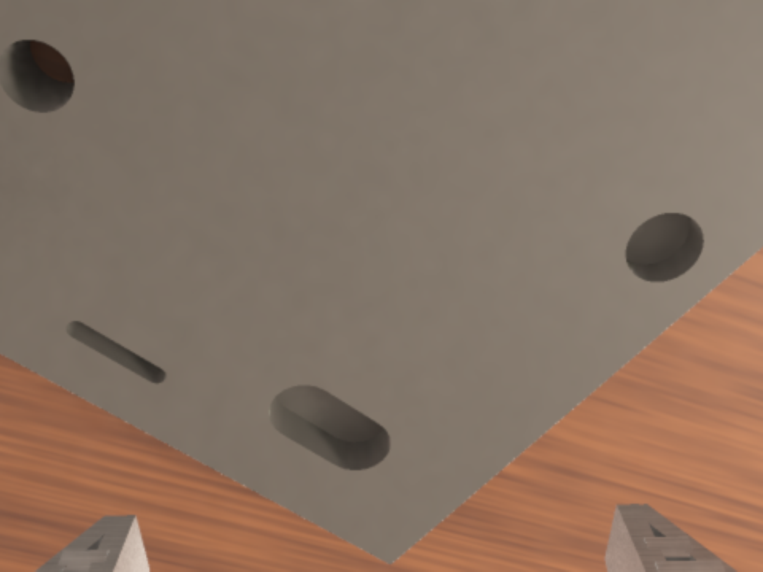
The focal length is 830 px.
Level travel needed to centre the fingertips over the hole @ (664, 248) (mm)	66
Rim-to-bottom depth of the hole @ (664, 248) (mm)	8
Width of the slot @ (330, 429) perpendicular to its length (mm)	16
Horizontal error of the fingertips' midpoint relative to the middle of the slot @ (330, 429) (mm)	31
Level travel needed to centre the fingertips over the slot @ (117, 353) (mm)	54
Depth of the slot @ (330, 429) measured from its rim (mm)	10
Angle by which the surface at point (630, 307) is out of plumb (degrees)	90
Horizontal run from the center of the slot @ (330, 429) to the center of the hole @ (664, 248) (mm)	86
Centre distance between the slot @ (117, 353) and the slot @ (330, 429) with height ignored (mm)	52
